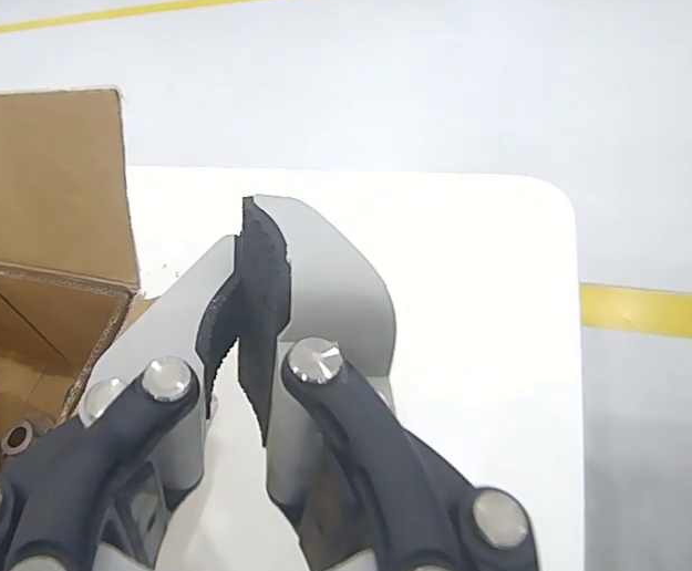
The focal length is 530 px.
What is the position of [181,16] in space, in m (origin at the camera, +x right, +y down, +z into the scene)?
(-0.719, -1.179, 2.155)

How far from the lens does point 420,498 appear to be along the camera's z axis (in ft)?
0.243

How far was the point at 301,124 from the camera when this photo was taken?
1.608 meters

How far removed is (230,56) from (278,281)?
2.032 m

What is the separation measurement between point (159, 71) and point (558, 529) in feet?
6.631

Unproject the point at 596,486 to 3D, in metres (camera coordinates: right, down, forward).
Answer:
(0.398, 0.323, 0.945)

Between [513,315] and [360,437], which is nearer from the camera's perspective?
[360,437]

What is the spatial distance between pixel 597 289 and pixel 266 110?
1.083 metres

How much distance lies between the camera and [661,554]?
87.9cm

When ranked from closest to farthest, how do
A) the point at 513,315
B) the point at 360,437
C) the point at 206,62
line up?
the point at 360,437
the point at 513,315
the point at 206,62

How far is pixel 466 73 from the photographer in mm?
1635

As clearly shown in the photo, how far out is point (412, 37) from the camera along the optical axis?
1789mm

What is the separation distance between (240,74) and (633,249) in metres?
1.335

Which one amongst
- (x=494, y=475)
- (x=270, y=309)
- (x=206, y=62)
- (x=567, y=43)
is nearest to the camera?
(x=270, y=309)

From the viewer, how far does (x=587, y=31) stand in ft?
5.485

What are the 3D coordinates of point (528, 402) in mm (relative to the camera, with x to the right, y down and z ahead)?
(127, 83, 410)

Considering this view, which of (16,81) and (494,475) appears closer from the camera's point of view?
(494,475)

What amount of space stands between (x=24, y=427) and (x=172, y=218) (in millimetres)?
258

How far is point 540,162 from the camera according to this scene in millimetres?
1387

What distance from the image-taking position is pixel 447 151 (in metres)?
1.452

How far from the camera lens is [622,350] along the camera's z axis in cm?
107.8

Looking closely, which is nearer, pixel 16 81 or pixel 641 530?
pixel 641 530

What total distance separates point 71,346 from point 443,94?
1420mm
